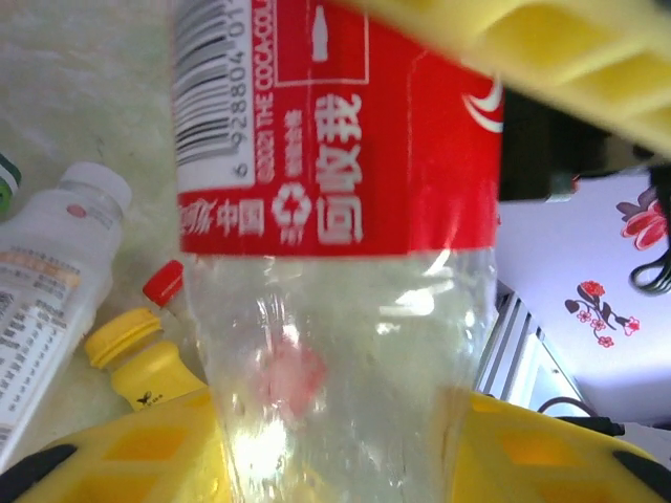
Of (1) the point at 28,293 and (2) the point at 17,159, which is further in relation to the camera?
(2) the point at 17,159

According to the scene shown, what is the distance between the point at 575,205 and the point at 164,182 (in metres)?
0.52

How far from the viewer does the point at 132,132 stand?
33.4 centimetres

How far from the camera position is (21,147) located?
27.6 cm

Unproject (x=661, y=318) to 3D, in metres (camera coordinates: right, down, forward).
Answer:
(0.451, 0.093, 0.565)

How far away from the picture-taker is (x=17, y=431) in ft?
0.59

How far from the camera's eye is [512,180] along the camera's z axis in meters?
0.12

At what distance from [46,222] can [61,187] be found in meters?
0.04

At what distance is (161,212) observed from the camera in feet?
1.06

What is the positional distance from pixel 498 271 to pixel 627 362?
229mm

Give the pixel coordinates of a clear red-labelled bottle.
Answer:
[336,157]

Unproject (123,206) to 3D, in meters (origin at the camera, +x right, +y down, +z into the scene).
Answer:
(-0.138, -0.029, 0.266)

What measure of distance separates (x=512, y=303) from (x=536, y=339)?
0.07 meters

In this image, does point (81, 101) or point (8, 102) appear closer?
point (8, 102)

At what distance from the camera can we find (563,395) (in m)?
0.64

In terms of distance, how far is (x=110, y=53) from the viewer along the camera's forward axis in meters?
0.35

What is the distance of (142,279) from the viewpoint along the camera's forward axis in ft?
0.97

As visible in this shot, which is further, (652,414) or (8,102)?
(652,414)
